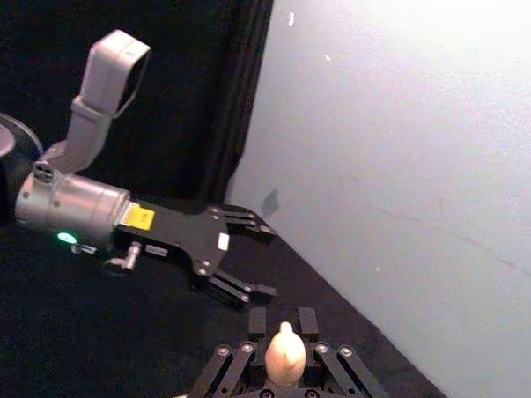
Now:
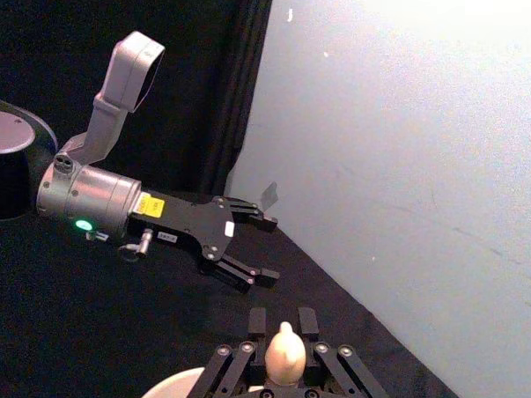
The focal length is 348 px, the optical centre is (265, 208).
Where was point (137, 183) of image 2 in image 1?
[125, 193]
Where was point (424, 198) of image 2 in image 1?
[432, 207]
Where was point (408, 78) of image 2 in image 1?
[413, 81]
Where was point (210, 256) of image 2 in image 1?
[202, 272]
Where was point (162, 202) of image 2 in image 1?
[151, 213]
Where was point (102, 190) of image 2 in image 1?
[86, 201]
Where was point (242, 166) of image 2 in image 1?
[243, 172]
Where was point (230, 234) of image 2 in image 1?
[224, 247]
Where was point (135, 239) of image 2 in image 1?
[122, 253]
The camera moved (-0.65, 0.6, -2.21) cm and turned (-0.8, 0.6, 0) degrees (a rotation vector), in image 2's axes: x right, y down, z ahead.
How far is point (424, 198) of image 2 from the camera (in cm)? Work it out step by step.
Match in image 1: (432, 207)
Lens distortion: small
Without the rotation = (432, 207) rotated by (0.8, -0.6, 0) degrees = (428, 202)
Disparity in x = 428 − 424 = 4 px, too small to triangulate
Depth ≈ 48.3 cm
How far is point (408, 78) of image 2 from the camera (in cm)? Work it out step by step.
Match in image 1: (413, 81)
Lens distortion: small
Without the rotation = (413, 81) rotated by (0.8, -0.6, 0) degrees = (409, 76)
Disparity in y = 76 − 78 = -2 px, too small to triangulate
Depth ≈ 52.0 cm
